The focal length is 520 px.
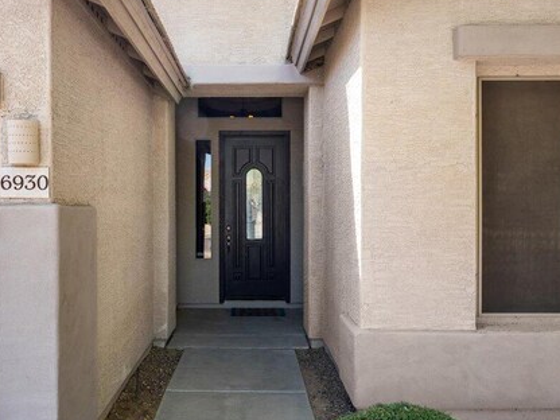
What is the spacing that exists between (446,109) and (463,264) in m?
1.31

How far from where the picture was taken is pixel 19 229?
126 inches

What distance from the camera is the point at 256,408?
4898 mm

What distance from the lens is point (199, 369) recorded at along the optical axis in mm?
5942

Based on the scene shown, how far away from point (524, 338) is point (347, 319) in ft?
4.97

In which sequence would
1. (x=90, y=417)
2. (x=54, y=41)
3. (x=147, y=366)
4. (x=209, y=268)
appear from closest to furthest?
(x=54, y=41), (x=90, y=417), (x=147, y=366), (x=209, y=268)

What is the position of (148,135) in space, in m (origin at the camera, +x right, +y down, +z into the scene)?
(-1.75, -1.00, 6.77)

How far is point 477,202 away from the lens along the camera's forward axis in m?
4.69

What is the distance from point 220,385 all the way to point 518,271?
3.15m

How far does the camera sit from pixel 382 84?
4.43m

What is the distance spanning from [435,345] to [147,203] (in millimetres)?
3983

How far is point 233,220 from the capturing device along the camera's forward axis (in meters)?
9.20

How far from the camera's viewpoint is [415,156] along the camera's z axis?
175 inches

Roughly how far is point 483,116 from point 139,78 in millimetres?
3819

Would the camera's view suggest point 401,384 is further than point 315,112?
No

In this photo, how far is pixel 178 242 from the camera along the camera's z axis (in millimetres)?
9033

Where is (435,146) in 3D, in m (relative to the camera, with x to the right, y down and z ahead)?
(1.31, -0.54, 4.44)

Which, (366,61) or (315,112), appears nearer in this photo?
(366,61)

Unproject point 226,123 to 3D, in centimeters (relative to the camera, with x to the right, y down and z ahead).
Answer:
(-94, -152, 897)

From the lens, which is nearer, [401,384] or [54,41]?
[54,41]

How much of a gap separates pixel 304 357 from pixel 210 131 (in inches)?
172

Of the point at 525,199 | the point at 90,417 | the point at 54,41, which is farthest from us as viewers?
the point at 525,199

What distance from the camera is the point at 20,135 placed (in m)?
3.20
